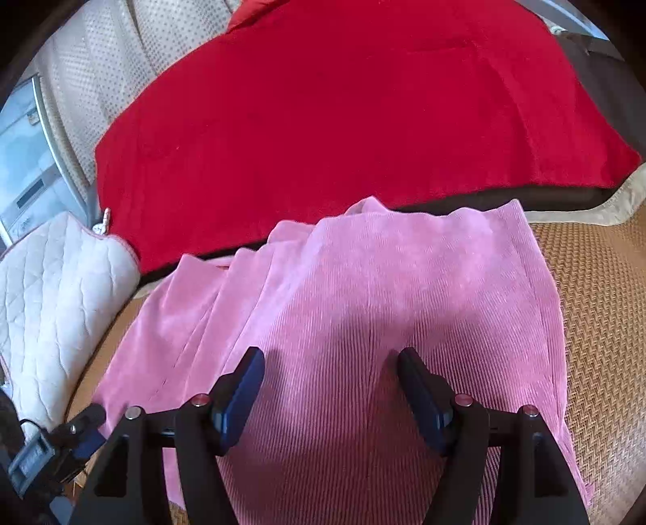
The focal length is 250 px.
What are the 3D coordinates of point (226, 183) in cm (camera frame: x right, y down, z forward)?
(-17.3, -17.3, 38.0)

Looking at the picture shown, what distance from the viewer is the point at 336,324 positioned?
141 millimetres

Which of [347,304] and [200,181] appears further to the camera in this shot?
[200,181]

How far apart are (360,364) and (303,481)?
0.07 meters

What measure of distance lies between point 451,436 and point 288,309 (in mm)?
119

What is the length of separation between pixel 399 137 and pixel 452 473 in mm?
358

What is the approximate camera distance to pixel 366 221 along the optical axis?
0.20 metres

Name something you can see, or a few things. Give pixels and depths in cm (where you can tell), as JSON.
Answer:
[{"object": "white quilted pillow", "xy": [53, 303]}, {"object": "window", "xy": [28, 170]}, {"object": "large red blanket", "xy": [343, 113], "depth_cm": 30.5}]

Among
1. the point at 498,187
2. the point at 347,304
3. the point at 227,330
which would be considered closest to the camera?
the point at 347,304

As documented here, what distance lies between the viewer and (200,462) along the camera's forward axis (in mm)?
46

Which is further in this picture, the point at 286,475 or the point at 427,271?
the point at 427,271

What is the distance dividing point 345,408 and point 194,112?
57.0 centimetres

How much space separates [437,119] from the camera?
26.7cm

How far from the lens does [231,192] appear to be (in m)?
0.38

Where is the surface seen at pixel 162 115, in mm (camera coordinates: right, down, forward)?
(-392, -401, 396)

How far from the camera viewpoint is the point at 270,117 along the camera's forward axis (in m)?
0.34

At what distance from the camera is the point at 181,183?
0.41 m

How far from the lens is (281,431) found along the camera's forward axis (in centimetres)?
10.6
